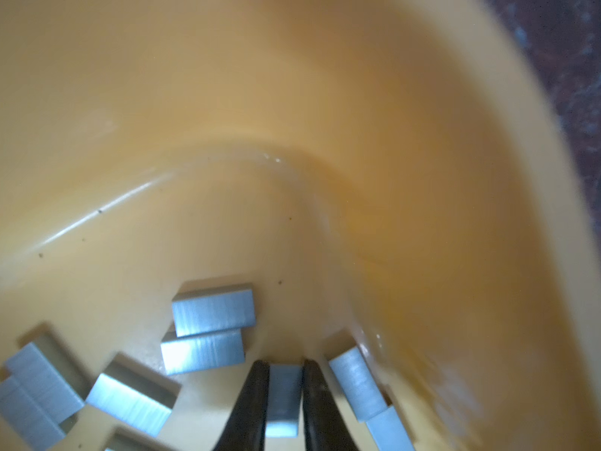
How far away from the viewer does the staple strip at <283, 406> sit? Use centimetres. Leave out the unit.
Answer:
8.8
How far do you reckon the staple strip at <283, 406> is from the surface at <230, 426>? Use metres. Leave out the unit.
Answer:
0.030
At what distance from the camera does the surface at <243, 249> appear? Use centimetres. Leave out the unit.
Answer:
8.8
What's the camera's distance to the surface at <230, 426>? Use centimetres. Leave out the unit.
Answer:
6.3
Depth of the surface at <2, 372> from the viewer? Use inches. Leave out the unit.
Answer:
3.2
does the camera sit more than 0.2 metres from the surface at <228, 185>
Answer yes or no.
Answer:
no
